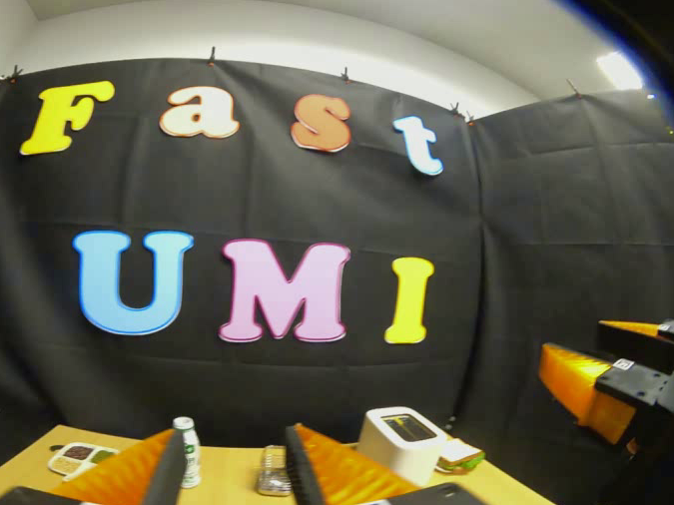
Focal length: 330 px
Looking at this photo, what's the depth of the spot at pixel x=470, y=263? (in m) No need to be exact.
about 1.12 m
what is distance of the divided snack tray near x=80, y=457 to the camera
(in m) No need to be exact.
about 0.40 m
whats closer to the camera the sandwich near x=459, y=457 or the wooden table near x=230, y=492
the wooden table
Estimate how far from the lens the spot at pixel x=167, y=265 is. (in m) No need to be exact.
about 0.73 m
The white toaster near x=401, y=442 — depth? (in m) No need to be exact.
about 0.53 m
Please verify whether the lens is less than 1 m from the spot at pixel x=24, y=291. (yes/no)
yes
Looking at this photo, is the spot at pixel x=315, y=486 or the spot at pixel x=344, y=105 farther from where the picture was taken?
the spot at pixel x=344, y=105
